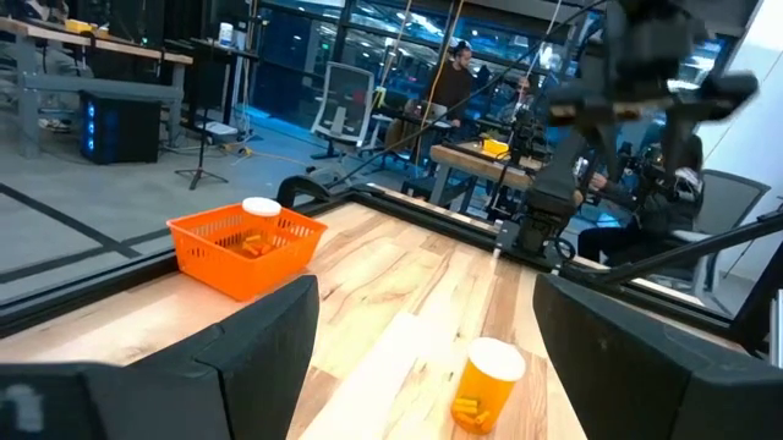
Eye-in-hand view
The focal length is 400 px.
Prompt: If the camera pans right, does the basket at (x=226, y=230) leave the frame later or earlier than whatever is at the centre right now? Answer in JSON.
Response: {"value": "earlier"}

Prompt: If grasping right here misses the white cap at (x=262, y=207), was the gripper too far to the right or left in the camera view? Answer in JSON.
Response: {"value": "right"}

